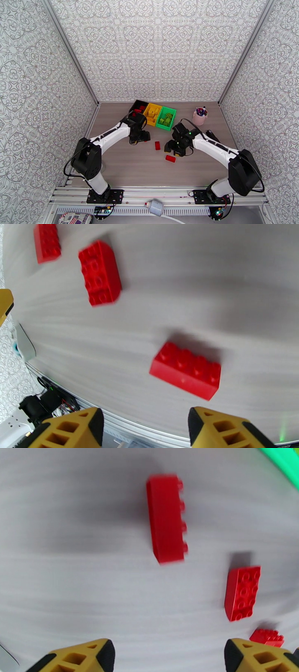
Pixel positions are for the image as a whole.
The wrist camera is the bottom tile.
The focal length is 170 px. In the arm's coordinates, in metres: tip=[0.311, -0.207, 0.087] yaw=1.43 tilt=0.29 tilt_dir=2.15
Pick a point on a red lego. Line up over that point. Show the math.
Red lego: pixel (166, 518)
Where the gripper would land: (147, 595)
Offset right in the image ≈ 0.010 m
Offset up in the image ≈ 0.072 m
Image right, in the arm's axes = (cos(yaw), sin(yaw)) = (cos(1.43), sin(1.43)) = (0.140, 0.990)
Image up, in the arm's axes = (-sin(yaw), cos(yaw)) = (-0.990, 0.140)
Move = offset right × image right + offset up × image up = 0.010 × (0.140, 0.990) + 0.072 × (-0.990, 0.140) = (-0.070, 0.020) m
New position = tip + move = (0.311, -0.207) + (-0.070, 0.020) = (0.241, -0.187) m
Length of the move = √((-0.070)² + 0.020²) = 0.073 m
Lined up before the move (within 0.02 m)? 0.073 ≥ 0.02, so no
